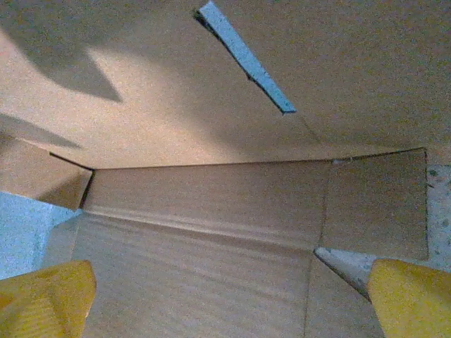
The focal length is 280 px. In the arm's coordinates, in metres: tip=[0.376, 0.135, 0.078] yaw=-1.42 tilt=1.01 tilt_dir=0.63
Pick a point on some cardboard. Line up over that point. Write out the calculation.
Cardboard: pixel (32, 174)
Where the gripper would land: (307, 276)
Gap right in the picture ≈ -0.246 m
Gap up in the picture ≈ 0.098 m
Picture right, in the arm's axes = (cos(yaw), sin(yaw)) = (cos(-1.42), sin(-1.42)) = (0.150, -0.989)
Picture up, in the arm's axes = (-sin(yaw), cos(yaw)) = (0.989, 0.150)
Move = gap right * picture right + gap up * picture up = -0.246 * (0.150, -0.989) + 0.098 * (0.989, 0.150) = (0.060, 0.258) m
New position = tip + move = (0.376, 0.135) + (0.060, 0.258) = (0.436, 0.393) m
Distance to move = sqrt(0.060^2 + 0.258^2) = 0.265 m
Lined up before moving (within 0.02 m)? 0.265 >= 0.02, so no
